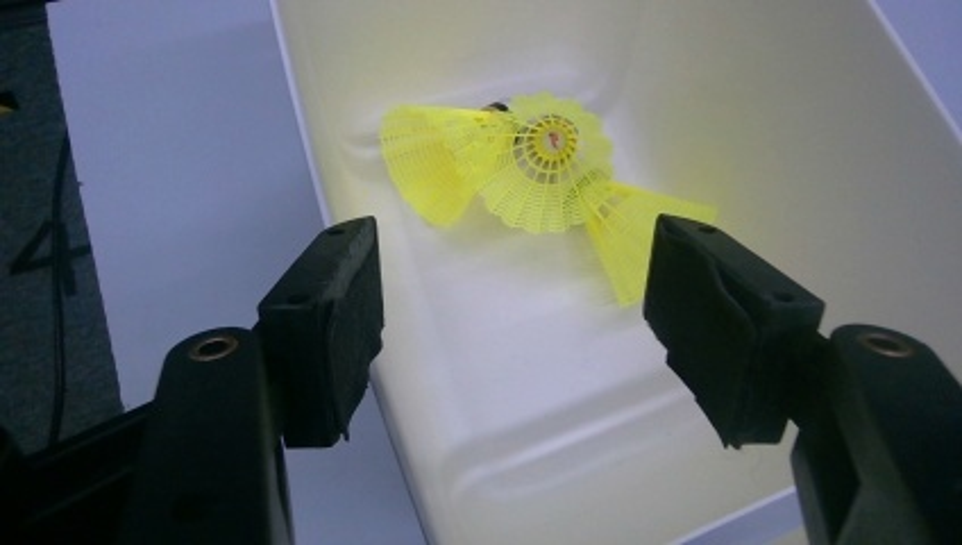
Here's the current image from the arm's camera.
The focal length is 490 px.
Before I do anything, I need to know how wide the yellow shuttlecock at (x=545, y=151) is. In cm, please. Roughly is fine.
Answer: The real width of the yellow shuttlecock at (x=545, y=151) is roughly 6 cm.
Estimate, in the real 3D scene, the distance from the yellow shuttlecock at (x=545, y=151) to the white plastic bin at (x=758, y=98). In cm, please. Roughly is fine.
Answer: distance from the yellow shuttlecock at (x=545, y=151) to the white plastic bin at (x=758, y=98) is roughly 10 cm
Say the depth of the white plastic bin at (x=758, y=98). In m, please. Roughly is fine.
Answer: The white plastic bin at (x=758, y=98) sits 0.21 m from the camera.
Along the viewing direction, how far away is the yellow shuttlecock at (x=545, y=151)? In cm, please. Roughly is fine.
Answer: Along the camera's viewing axis, the yellow shuttlecock at (x=545, y=151) is 27 cm out.
